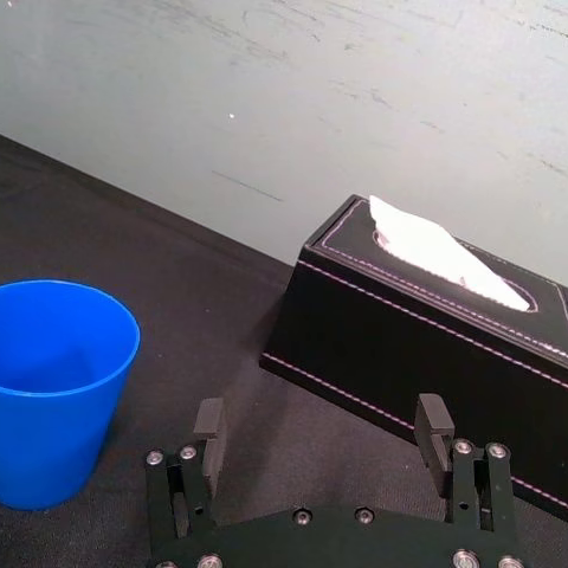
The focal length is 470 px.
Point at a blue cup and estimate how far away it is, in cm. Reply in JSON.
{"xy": [42, 352], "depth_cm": 20.6}
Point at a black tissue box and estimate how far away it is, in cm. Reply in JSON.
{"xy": [556, 381], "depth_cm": 24.5}
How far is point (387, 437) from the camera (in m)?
0.296
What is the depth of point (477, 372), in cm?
25.9
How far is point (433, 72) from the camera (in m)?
0.560
